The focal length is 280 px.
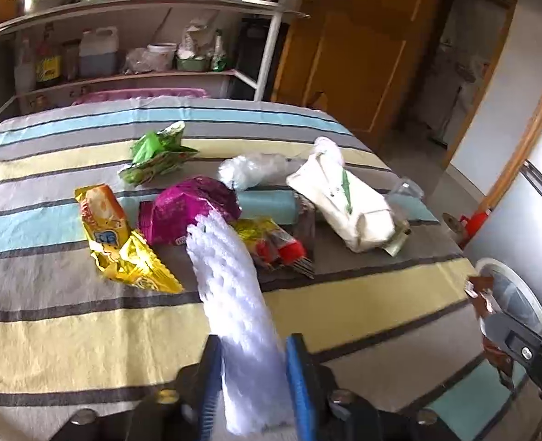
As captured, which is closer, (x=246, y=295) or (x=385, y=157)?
(x=246, y=295)

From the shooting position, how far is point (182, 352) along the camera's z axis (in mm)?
124

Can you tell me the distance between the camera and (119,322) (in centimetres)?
12.6

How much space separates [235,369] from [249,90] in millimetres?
1197

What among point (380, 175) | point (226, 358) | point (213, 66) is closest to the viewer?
point (226, 358)

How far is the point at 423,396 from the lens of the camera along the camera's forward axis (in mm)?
131

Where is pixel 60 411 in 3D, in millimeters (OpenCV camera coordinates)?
(-97, 83, 80)

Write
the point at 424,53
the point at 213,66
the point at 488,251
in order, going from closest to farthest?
the point at 488,251 → the point at 213,66 → the point at 424,53

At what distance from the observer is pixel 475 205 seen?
1909 mm

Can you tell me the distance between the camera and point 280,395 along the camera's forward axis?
0.336ft

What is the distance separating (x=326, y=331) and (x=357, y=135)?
4.984 feet

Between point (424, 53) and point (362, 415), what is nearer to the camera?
point (362, 415)

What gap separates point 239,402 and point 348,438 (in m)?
0.059

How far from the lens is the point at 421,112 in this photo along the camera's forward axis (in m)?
2.736

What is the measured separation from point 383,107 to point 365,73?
0.879 feet

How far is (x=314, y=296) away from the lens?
172mm

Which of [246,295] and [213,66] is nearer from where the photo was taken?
[246,295]

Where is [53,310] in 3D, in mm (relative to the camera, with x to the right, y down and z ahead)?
(-121, 45, 118)

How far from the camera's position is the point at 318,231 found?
22.3 cm

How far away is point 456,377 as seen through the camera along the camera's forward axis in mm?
145

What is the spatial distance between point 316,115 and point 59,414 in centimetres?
50.2

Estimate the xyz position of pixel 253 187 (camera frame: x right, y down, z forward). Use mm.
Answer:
(-15, -29, 247)

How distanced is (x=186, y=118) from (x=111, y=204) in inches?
8.31
